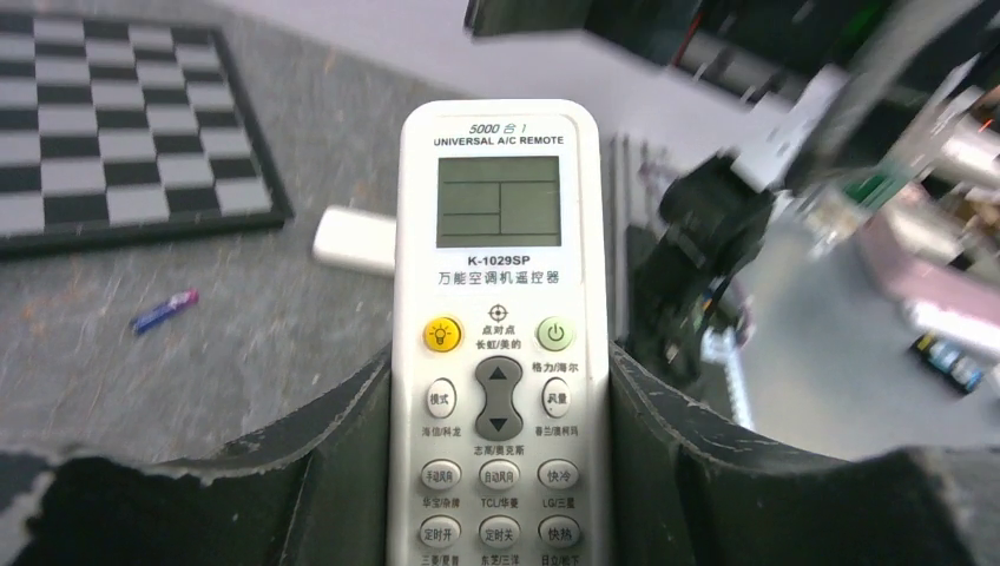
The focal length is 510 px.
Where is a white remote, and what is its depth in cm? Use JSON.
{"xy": [498, 456], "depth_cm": 10.6}
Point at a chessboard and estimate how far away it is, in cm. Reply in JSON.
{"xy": [137, 164], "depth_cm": 39.7}
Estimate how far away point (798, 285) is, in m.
0.621
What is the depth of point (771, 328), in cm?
54.5
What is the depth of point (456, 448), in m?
0.107
